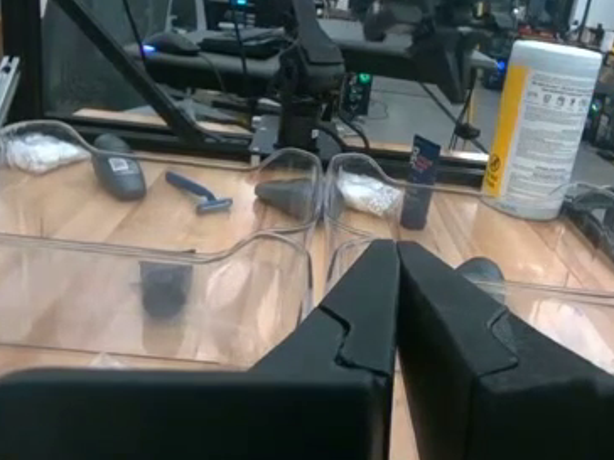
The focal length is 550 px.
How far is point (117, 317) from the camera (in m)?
0.34
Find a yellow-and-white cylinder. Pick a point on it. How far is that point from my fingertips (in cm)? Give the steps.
Where the fingertips would meet: at (404, 262), depth ~ 10.9 cm
Yellow-and-white cylinder: at (552, 73), depth ~ 64.1 cm
Forward = object depth - fingertip depth = 64.1 - 10.9 = 53.2 cm
Right of the fingertips ~ 22.5 cm
Down from the fingertips ~ -13.1 cm
Straight-line distance = sqrt(forward**2 + right**2 + down**2) = sqrt(53.2**2 + 22.5**2 + (-13.1)**2) = 59.2 cm
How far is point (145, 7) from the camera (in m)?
1.41
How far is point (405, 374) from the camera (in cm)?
9.2
